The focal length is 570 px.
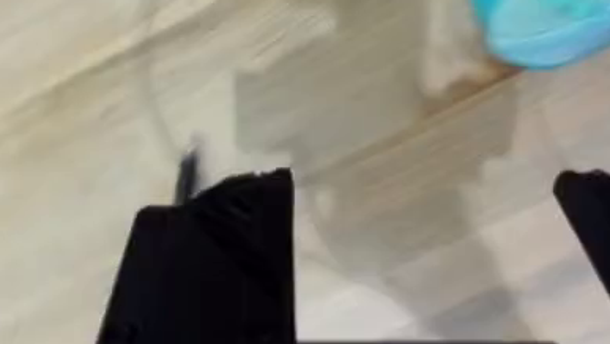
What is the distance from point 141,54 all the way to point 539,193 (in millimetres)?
297

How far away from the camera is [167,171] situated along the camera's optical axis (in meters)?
0.414

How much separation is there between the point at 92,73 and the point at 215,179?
0.374 ft

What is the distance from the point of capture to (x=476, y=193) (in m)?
0.411

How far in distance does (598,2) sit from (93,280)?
38.0 centimetres

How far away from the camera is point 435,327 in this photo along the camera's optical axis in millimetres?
436

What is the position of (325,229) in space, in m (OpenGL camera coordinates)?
(0.015, -0.042, -0.420)

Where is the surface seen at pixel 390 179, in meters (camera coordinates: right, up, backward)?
(0.061, -0.005, -0.410)

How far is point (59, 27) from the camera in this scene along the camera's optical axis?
1.289 feet

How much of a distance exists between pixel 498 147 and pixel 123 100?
266 millimetres

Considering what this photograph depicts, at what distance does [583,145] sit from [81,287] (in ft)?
1.247

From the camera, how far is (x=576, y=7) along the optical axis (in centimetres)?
29.5

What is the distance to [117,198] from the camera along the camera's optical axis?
421mm

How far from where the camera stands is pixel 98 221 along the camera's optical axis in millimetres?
426

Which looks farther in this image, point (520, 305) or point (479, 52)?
point (520, 305)

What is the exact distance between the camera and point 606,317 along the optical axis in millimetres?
430

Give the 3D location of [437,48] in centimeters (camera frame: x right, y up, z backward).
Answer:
(9.0, 8.4, -38.8)

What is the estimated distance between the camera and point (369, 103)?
398mm

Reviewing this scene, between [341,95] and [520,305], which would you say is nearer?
[341,95]

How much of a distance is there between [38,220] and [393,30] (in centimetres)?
29.3

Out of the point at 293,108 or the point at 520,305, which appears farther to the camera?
the point at 520,305
